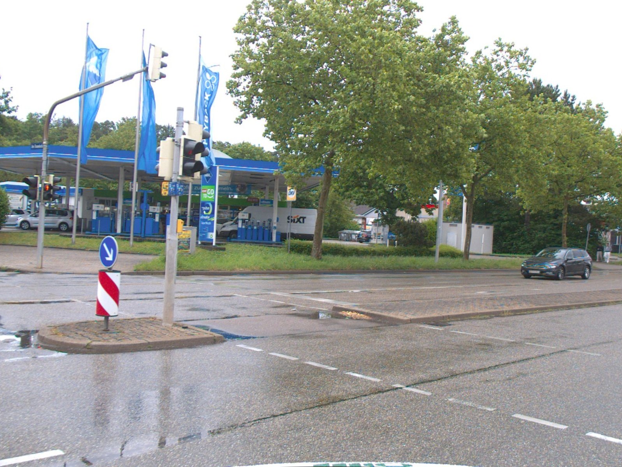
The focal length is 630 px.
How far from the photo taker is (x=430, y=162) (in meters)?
26.2

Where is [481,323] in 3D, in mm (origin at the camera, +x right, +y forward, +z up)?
(3268, 11928, -1633)

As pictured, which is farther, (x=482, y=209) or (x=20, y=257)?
(x=482, y=209)

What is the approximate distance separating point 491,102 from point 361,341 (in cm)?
2578

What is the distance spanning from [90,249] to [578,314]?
22221mm

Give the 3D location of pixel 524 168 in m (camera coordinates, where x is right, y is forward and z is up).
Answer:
(12.21, 35.55, 3.55)

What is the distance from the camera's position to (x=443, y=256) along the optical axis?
121 ft

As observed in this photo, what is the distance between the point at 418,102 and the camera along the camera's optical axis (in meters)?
23.6

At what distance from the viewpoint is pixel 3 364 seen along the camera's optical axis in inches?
271

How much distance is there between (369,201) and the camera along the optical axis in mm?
58241

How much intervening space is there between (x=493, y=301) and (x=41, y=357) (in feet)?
35.1

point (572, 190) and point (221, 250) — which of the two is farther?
point (572, 190)

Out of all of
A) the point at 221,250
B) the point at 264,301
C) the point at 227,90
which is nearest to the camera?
the point at 264,301

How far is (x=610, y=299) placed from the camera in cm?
1763

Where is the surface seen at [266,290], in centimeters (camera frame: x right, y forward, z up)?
(-116, 1628, -141)

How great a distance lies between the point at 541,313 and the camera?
13957mm

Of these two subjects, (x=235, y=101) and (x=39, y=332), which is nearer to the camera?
(x=39, y=332)

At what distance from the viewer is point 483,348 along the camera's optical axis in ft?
29.5

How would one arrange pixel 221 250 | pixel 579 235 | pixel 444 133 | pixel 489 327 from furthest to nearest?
pixel 579 235 → pixel 221 250 → pixel 444 133 → pixel 489 327

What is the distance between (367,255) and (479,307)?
19408mm

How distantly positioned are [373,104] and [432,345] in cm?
1558

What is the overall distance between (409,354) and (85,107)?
2612 centimetres

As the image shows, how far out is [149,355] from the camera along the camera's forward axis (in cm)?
773
